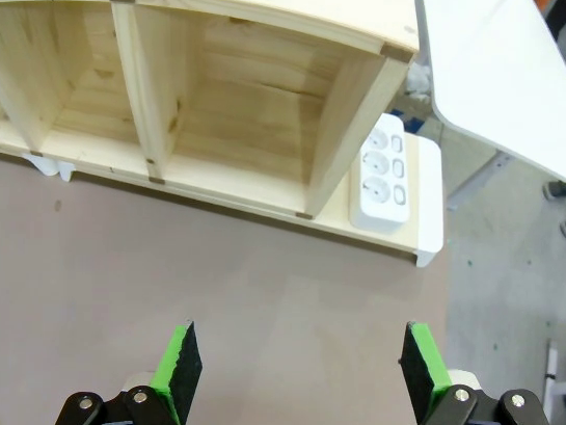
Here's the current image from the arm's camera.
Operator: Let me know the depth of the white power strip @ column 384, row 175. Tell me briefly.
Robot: Looks like 48.5 cm.
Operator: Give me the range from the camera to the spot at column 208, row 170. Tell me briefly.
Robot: Close to 46.5 cm.
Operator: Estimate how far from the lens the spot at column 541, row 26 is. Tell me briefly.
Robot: Close to 110.4 cm.
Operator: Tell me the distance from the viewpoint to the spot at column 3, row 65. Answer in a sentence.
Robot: It's 30.8 cm away.
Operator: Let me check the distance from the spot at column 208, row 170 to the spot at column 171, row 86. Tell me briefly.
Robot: Roughly 12.3 cm.
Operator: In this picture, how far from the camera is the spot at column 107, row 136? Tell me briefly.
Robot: Estimated at 46.0 cm.
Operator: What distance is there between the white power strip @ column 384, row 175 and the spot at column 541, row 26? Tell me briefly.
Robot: Estimated: 128.2 cm.
